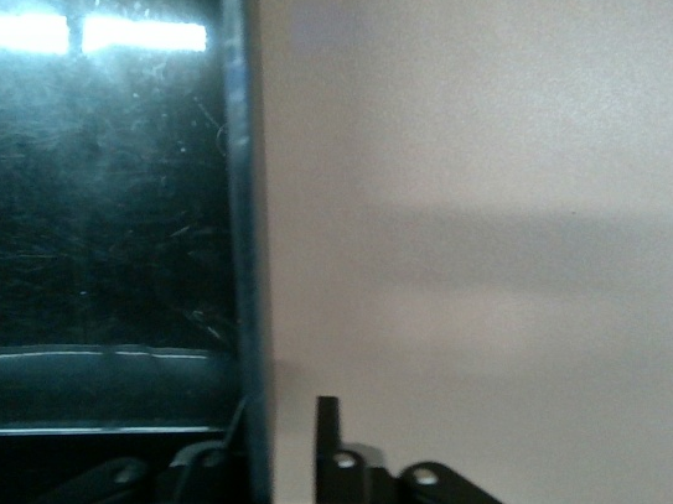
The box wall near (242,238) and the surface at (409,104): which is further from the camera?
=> surface at (409,104)
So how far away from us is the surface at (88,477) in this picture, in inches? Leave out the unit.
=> 4.3
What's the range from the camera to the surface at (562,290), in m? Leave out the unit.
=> 0.191
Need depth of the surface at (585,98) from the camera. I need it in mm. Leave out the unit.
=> 175
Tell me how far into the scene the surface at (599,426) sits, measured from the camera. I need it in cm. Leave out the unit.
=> 20.6
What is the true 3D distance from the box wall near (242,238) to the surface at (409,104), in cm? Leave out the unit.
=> 9.2
